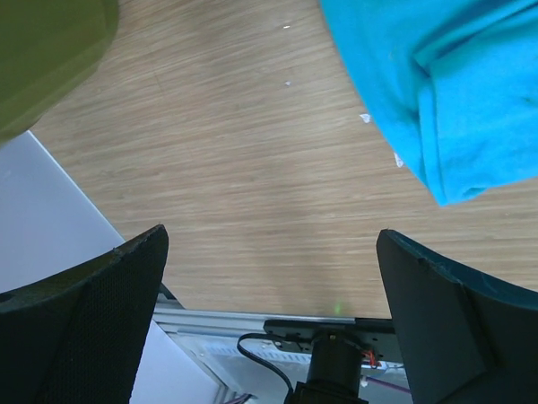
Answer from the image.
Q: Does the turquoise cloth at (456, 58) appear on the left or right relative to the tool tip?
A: Right
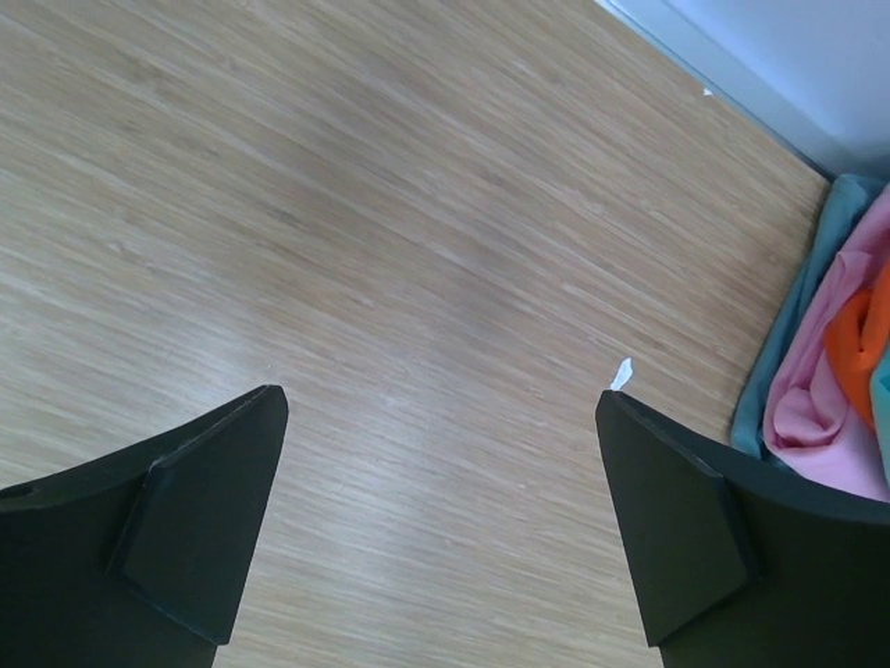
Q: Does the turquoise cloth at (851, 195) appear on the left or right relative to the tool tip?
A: Right
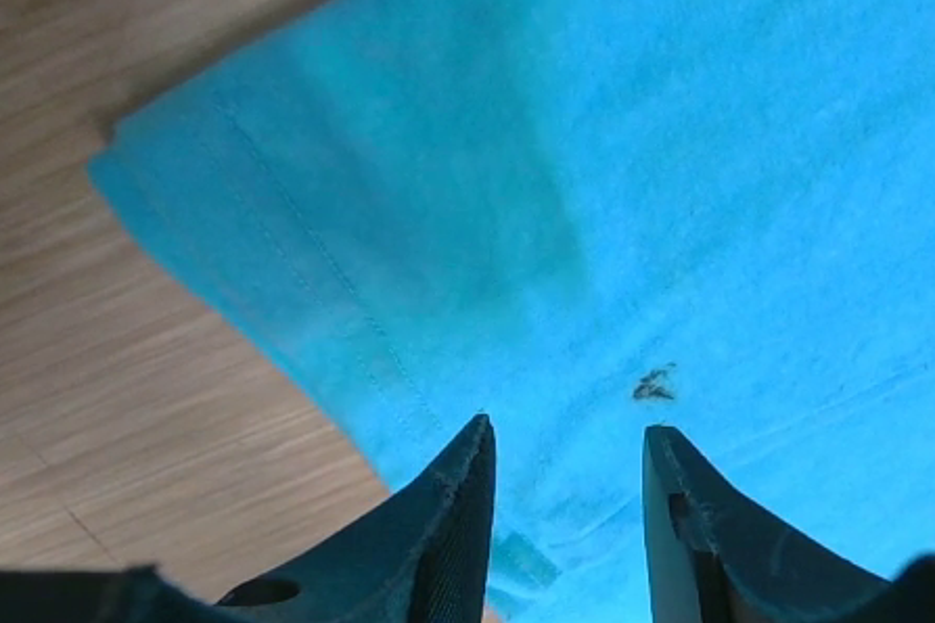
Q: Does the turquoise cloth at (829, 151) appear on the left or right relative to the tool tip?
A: Right
